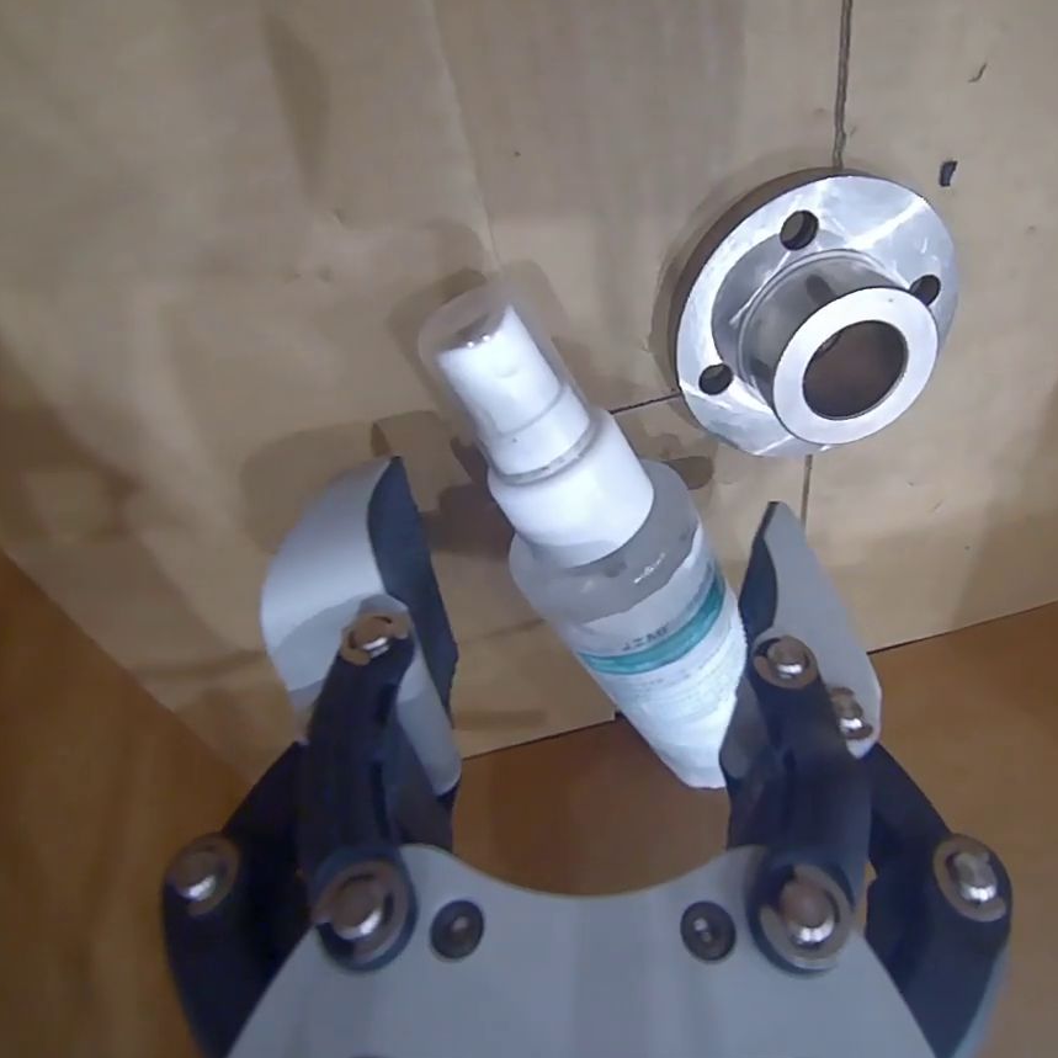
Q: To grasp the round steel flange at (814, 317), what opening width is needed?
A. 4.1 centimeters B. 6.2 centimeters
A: B. 6.2 centimeters
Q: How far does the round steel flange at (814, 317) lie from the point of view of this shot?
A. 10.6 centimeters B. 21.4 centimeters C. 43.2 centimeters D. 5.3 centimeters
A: A. 10.6 centimeters
